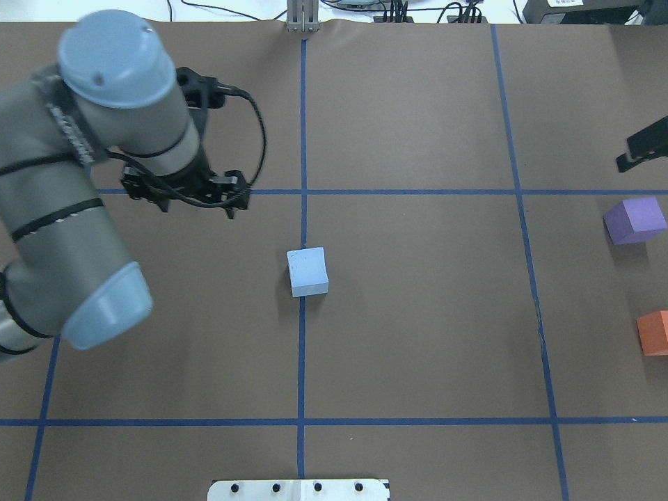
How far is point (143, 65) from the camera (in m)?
0.36
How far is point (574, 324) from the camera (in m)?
0.82
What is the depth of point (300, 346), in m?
0.80
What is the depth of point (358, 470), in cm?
73.4
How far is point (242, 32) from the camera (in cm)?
102.8
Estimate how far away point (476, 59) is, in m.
1.02
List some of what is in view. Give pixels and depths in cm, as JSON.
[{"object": "aluminium frame post", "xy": [302, 16], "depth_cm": 98.9}, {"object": "purple foam block", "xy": [632, 220], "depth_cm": 82.2}]
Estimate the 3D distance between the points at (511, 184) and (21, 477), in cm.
94.3
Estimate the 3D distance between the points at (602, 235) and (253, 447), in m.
0.70
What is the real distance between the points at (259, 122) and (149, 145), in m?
0.54
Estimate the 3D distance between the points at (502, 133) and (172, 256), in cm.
66.6
